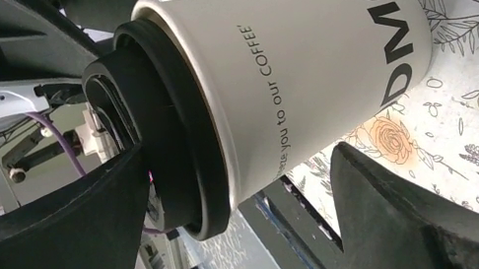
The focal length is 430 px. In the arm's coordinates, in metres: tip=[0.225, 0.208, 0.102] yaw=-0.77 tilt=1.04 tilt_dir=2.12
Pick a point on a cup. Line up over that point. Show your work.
Cup: at (307, 51)
Spot straight below the gripper: (388, 83)
Offset right in the image: about -0.005 m
Offset up in the image: about 0.028 m
Image right, in the arm's axes = (cos(yaw), sin(yaw)) = (cos(-0.77), sin(-0.77)) = (0.718, -0.696)
Image up, in the arm's axes = (-sin(yaw), cos(yaw)) = (0.696, 0.718)
Move = offset right * image right + offset up * image up = -0.005 * (0.718, -0.696) + 0.028 * (0.696, 0.718) = (0.016, 0.024) m
Target = tip + move = (0.225, 0.208) + (0.016, 0.024) = (0.241, 0.232) m
Length of the move = sqrt(0.016^2 + 0.024^2) = 0.029 m
Lined up before the move (within 0.02 m)? 0.029 >= 0.02, so no
